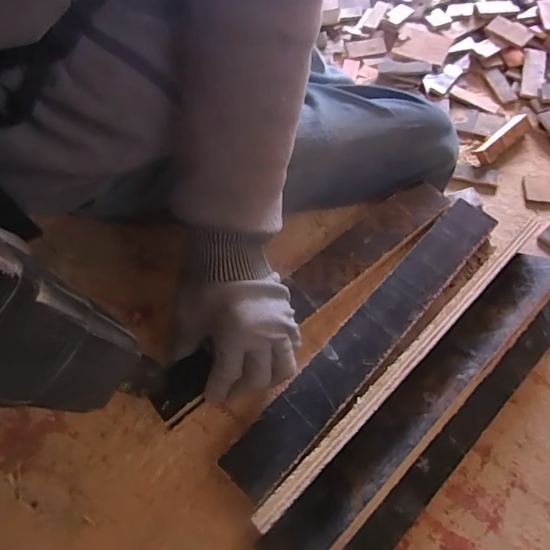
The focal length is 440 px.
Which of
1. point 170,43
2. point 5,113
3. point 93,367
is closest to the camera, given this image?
point 93,367

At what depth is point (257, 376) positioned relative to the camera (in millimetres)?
361

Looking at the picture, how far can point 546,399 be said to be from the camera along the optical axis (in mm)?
418

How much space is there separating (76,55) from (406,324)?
1.198ft

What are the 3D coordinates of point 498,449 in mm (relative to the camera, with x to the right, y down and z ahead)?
(191, 149, 397)

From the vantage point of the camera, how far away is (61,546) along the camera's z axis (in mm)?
356

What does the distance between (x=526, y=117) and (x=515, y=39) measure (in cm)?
32.6

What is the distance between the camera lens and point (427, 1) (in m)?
1.615

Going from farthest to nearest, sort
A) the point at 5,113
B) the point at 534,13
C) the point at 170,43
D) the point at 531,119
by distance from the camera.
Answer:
the point at 534,13 → the point at 531,119 → the point at 170,43 → the point at 5,113

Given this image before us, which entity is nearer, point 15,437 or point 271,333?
point 271,333

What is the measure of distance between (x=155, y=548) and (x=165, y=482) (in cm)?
4.8

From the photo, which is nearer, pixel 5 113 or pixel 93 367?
pixel 93 367

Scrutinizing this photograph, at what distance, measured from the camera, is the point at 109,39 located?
0.328m

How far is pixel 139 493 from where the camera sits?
0.377 meters

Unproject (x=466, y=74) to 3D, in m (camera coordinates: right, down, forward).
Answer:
(0.647, -0.683, 1.521)

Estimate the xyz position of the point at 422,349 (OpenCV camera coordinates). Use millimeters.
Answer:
(123, 62, 381)

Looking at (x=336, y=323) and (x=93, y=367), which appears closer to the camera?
(x=93, y=367)

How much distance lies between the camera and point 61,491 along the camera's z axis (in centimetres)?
37.6

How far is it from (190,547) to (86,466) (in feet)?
0.371

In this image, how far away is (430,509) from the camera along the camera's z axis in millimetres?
374

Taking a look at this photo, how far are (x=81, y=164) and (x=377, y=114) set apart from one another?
0.310 m

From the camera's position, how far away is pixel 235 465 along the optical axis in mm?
369

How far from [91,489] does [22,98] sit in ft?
1.054
